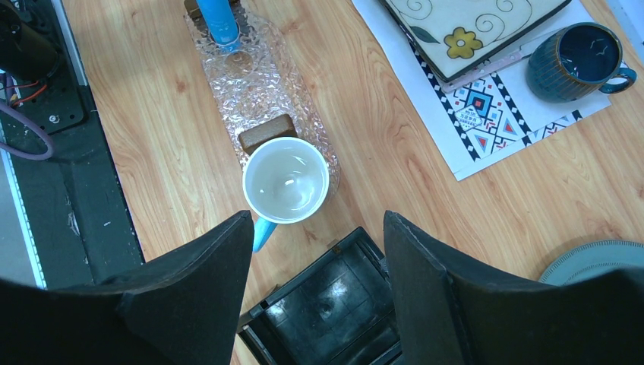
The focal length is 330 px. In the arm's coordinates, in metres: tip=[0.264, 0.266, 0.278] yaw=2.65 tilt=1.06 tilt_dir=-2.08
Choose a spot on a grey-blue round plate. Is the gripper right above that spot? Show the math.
Grey-blue round plate: at (602, 256)
Where the gripper would land: (310, 232)
Gap right in the image ≈ 0.348 m
Gap up in the image ≈ -0.029 m
Image right, in the arm's axes = (cos(yaw), sin(yaw)) = (cos(2.65), sin(2.65)) = (-0.882, 0.472)
Image up, in the arm's axes = (-sin(yaw), cos(yaw)) = (-0.472, -0.882)
Move = gap right × image right + gap up × image up = 0.348 × (-0.882, 0.472) + (-0.029) × (-0.472, -0.882) = (-0.293, 0.190) m
New position = tip + move = (0.264, 0.266) + (-0.293, 0.190) = (-0.029, 0.456) m
Distance to move = √((-0.293)² + 0.190²) = 0.349 m
Lined up (within 0.02 m)? 0.349 ≥ 0.02, so no
